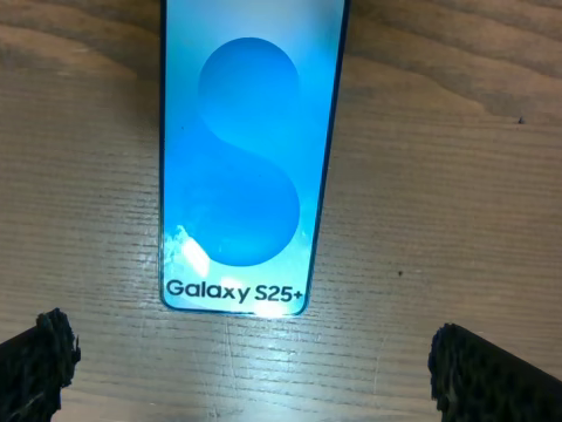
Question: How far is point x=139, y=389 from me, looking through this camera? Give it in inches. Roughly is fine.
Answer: The range from the camera to point x=139, y=389 is 8 inches.

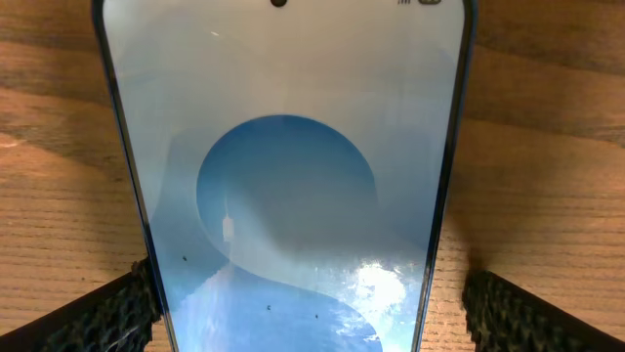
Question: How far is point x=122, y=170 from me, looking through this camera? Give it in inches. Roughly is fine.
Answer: The range from the camera to point x=122, y=170 is 3 inches.

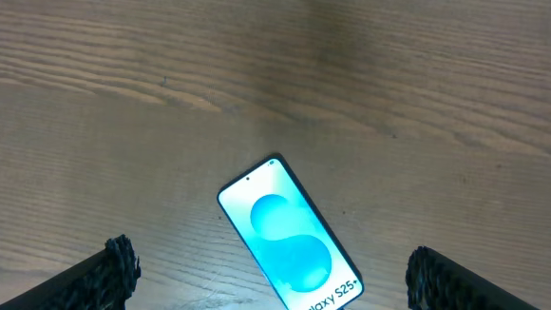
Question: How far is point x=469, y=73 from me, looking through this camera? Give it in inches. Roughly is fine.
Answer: The range from the camera to point x=469, y=73 is 13 inches.

